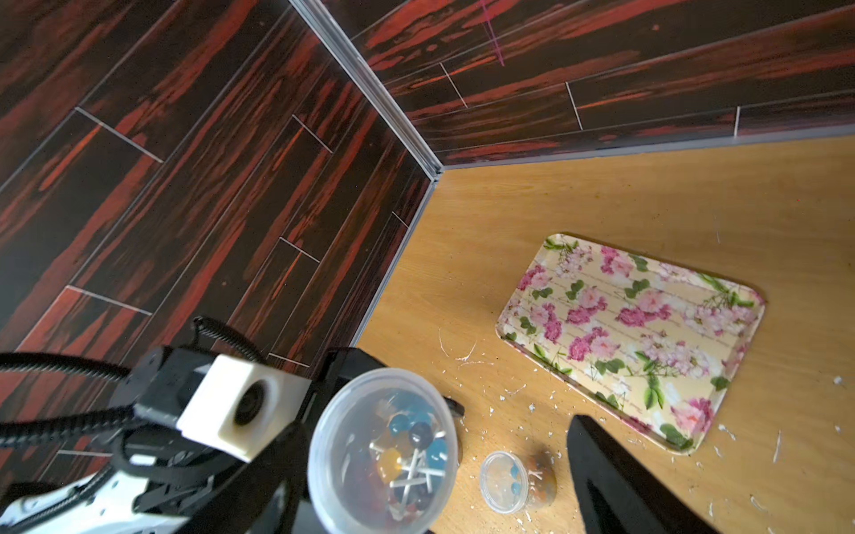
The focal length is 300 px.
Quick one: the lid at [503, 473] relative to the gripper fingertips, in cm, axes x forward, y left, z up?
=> [24.3, -7.9, -17.0]
